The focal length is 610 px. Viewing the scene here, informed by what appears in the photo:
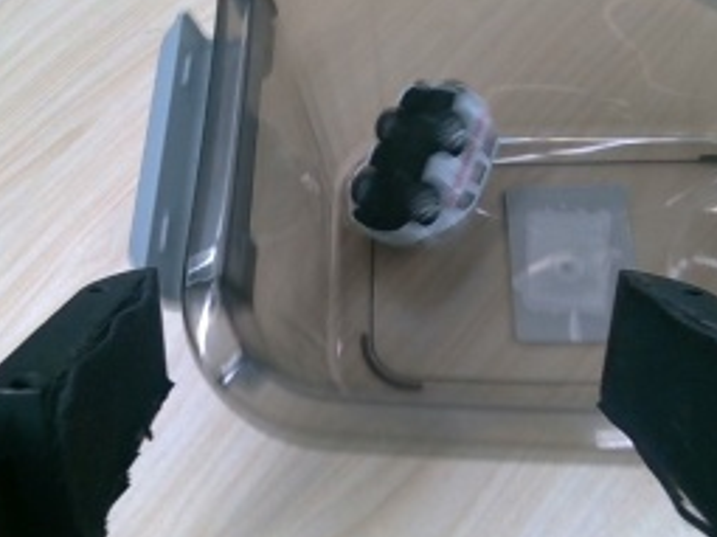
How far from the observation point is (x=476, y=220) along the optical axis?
0.275m

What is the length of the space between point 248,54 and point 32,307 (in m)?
0.184

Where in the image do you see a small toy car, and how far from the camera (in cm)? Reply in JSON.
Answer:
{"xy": [423, 158], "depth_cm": 23.6}

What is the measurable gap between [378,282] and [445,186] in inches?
2.16

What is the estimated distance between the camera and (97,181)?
11.76 inches

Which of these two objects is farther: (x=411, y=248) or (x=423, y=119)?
(x=411, y=248)

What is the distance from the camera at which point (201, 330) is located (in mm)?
133

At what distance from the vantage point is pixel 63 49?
329 mm

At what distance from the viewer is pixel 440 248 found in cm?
27.2

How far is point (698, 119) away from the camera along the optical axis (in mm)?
285

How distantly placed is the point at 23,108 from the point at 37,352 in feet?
0.986

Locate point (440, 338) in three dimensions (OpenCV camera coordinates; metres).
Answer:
(0.034, 0.030, 0.259)

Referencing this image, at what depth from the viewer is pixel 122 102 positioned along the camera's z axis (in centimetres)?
31.4

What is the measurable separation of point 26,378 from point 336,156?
9.39 inches

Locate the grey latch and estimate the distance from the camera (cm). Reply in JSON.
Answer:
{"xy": [164, 150], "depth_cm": 16.7}

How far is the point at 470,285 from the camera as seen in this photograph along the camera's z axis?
0.872 feet

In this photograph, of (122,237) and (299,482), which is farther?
(122,237)

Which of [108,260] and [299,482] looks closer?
[299,482]

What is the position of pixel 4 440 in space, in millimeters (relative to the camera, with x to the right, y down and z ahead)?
(-38, 19, 64)
